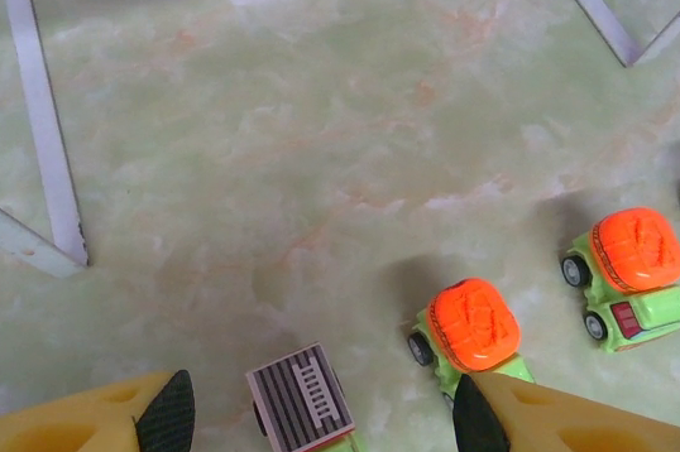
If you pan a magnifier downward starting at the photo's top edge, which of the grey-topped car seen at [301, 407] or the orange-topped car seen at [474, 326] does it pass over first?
the orange-topped car

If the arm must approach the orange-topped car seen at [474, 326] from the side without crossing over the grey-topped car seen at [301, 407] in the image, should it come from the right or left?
right

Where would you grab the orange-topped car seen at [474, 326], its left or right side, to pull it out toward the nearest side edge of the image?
right

